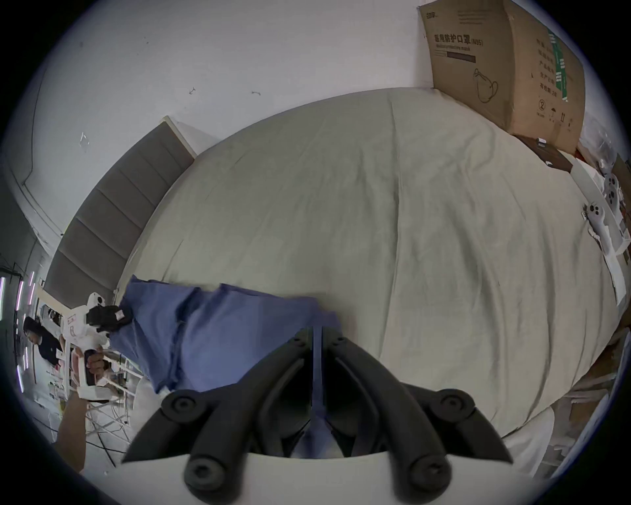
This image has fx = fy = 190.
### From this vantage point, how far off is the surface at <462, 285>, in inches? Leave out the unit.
6.3

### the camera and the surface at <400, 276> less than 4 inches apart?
No

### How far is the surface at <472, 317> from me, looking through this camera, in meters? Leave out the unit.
0.140

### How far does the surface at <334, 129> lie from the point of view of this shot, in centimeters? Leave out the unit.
44.8

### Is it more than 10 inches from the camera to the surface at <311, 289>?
No

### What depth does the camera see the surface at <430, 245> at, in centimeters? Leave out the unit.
19.8

